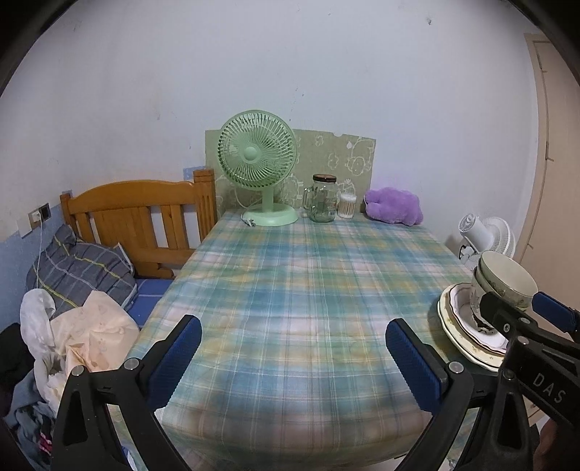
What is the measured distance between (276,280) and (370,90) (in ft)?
2.278

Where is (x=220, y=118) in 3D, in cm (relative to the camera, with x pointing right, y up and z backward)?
(-24.4, 45.6, -62.9)

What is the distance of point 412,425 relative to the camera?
16.7 cm

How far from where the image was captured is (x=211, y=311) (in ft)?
1.066

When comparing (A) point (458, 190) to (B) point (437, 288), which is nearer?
(B) point (437, 288)

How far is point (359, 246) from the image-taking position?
0.544m

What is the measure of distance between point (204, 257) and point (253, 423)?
362 millimetres

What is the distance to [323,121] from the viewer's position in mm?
646

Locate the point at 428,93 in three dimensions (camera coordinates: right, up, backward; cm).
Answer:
(50.8, 59.5, -55.3)

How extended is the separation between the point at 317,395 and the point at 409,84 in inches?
36.39

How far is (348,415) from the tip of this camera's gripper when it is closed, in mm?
167

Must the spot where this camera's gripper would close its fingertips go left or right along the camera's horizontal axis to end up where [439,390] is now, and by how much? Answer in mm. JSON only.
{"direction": "right", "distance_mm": 52}

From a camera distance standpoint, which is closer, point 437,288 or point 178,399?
point 178,399

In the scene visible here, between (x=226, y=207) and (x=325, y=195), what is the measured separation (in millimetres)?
376

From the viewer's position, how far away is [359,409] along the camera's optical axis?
19.5 cm

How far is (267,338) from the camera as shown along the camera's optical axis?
0.948ft

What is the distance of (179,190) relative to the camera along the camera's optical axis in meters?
0.715

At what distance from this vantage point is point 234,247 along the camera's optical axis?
50.9 centimetres

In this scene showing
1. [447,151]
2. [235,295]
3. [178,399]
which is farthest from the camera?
[447,151]

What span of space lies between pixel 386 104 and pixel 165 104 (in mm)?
790

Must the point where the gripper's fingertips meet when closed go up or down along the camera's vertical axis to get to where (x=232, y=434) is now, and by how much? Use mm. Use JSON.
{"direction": "down", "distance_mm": 151}

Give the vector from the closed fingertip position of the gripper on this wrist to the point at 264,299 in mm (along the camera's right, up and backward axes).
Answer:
(-45, -42, -229)

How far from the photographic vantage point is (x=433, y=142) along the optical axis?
0.651 metres

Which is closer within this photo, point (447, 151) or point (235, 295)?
point (235, 295)

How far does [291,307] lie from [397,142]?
2.271 ft

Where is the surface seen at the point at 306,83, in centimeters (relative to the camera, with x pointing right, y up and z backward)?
(4.5, 55.5, -57.8)

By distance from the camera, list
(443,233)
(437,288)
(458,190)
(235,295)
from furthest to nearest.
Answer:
(443,233), (458,190), (437,288), (235,295)
